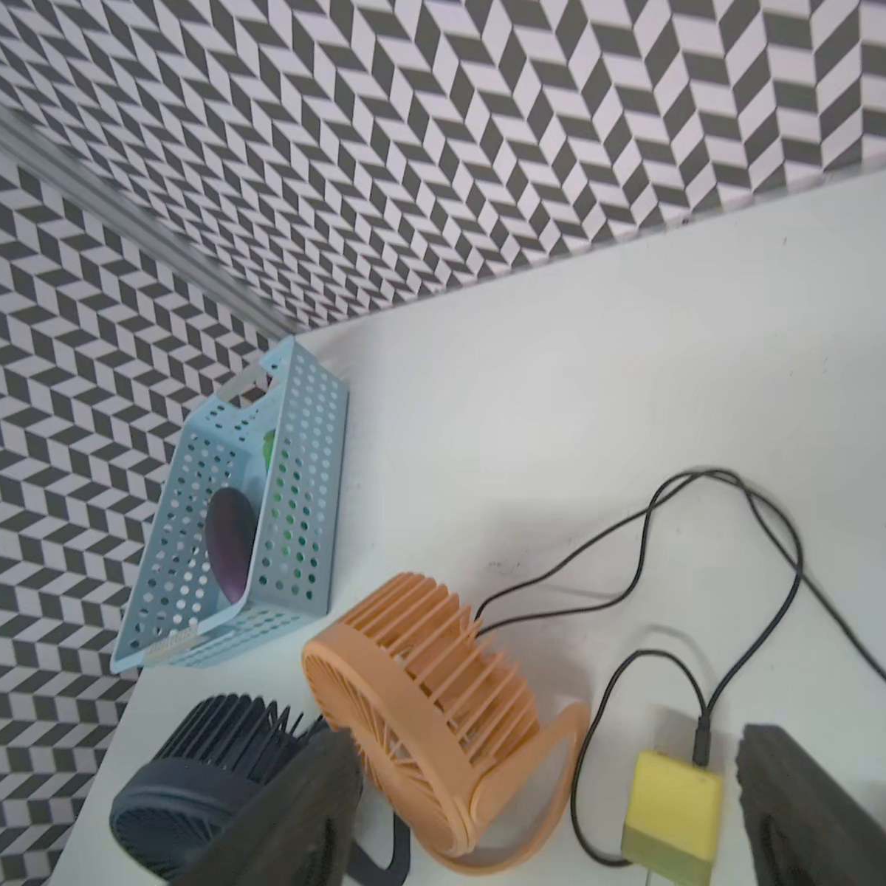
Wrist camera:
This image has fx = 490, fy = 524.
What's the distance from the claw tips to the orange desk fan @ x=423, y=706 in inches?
5.6
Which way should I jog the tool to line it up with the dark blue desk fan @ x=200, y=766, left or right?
left
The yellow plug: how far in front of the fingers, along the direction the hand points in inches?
2.8
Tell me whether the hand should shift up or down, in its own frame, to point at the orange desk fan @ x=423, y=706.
down
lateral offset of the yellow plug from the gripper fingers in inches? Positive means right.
2.7
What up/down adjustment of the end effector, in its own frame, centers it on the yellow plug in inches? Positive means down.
5.8
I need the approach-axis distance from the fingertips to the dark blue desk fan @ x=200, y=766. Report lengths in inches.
4.2
